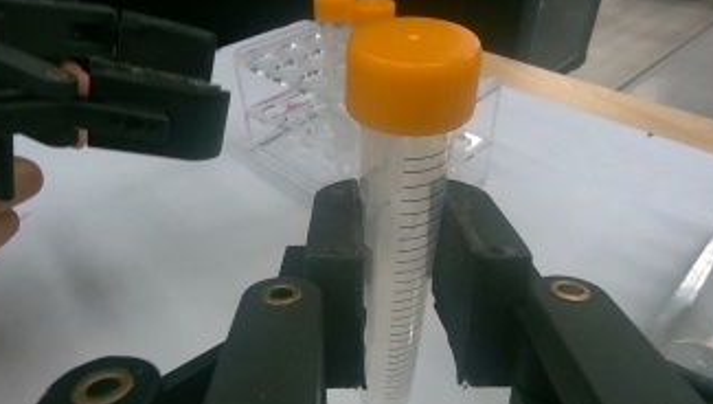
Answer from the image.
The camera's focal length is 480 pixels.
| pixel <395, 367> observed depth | 115 mm |
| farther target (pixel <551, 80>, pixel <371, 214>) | pixel <551, 80> |
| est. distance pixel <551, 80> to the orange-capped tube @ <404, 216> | 456 mm |
